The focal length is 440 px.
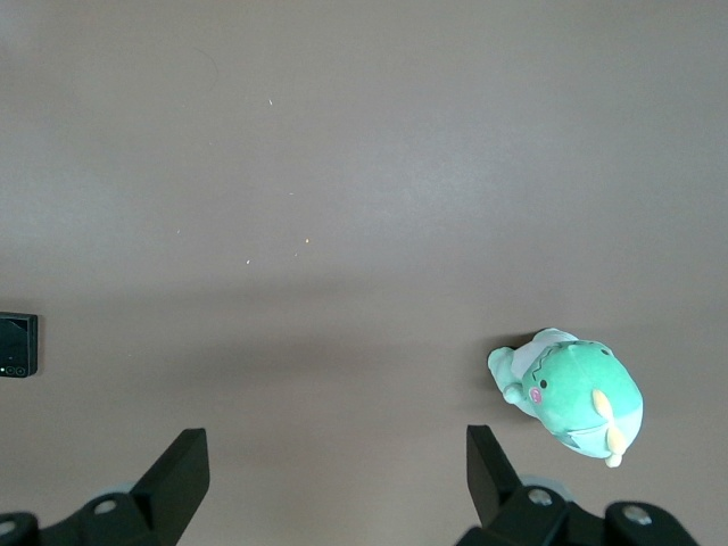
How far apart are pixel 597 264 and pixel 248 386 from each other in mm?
486

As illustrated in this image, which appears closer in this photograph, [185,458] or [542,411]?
[185,458]

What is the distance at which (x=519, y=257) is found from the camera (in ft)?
1.850

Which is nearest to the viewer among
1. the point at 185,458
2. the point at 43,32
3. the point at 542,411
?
the point at 185,458

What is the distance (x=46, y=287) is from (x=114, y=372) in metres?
0.144

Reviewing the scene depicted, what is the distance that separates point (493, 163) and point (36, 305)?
627mm

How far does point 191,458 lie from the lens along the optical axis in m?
0.137

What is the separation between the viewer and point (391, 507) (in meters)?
0.610

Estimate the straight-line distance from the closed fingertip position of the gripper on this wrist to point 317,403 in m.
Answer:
0.448

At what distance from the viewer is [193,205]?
56.3cm

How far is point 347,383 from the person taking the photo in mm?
589

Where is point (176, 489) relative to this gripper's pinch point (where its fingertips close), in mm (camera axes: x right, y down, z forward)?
(-44, 2, -38)

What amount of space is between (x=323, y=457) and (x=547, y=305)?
36.4 centimetres

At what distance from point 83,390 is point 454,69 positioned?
0.645 metres

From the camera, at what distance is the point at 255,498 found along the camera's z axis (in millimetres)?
611

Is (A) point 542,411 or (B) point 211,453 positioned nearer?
(A) point 542,411

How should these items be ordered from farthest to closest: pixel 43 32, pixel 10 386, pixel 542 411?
pixel 10 386 → pixel 43 32 → pixel 542 411

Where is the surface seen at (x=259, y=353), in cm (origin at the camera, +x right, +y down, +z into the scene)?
(-14.2, 10.4, 58.6)

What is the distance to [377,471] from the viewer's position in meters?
0.604

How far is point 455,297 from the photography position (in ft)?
1.878

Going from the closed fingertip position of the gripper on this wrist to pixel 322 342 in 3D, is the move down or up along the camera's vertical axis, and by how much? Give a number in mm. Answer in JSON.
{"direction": "down", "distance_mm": 30}

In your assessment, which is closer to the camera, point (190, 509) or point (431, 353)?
point (190, 509)

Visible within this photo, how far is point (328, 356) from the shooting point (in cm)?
58.5

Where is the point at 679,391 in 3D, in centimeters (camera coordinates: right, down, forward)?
(41.8, 15.6, 58.2)

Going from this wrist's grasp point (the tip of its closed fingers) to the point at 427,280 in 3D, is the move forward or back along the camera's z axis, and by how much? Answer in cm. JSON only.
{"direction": "forward", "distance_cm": 40.7}

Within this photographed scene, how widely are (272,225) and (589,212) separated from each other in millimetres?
404

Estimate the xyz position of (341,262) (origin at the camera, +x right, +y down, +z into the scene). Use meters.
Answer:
(-0.032, -0.016, 0.569)
